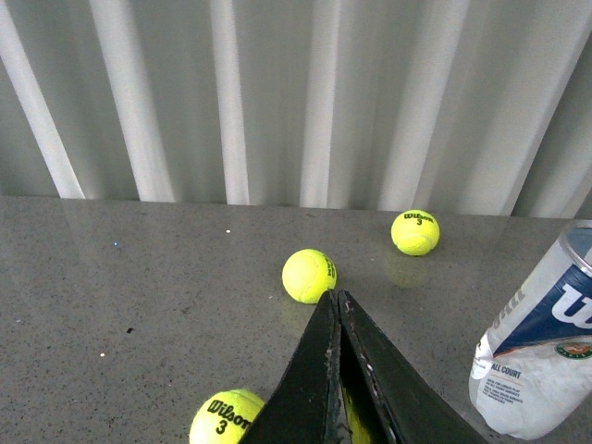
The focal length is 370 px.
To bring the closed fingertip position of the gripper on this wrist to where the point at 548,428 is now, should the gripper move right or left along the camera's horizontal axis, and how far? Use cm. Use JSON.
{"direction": "right", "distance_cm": 21.2}

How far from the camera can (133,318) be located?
43.7cm

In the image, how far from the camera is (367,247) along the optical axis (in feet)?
1.910

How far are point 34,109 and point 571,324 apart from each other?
0.702 metres

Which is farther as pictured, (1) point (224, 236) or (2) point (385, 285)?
(1) point (224, 236)

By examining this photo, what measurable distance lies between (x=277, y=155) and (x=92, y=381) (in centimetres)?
41.7

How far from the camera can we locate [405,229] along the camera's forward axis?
0.540m

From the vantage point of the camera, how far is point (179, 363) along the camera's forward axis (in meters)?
0.389

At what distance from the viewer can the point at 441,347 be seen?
0.426 metres

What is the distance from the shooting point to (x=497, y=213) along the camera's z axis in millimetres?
674

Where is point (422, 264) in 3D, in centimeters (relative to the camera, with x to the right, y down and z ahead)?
(19.0, 5.5, 55.4)

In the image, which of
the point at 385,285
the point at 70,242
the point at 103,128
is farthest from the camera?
the point at 103,128

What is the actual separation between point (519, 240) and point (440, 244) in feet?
0.481

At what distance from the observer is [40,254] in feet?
1.724

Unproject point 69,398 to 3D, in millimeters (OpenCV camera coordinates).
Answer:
(-217, 164, 352)

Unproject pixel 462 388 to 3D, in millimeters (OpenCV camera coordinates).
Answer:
(175, 168, 383)

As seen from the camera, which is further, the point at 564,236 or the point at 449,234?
the point at 449,234

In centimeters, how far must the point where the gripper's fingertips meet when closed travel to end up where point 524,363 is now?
28.7

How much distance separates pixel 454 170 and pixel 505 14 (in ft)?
0.784

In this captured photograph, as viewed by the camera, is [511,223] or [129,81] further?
[511,223]

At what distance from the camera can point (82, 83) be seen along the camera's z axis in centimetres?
56.3

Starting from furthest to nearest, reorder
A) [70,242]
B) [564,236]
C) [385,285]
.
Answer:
[70,242] → [385,285] → [564,236]

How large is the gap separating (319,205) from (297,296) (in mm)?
250

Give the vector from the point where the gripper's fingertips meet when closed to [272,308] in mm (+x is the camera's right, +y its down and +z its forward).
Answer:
(-38, 80, 360)

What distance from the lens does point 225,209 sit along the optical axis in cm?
65.4

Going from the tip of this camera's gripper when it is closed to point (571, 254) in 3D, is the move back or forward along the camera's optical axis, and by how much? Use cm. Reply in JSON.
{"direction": "forward", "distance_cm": 14.4}

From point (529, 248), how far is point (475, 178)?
14.6cm
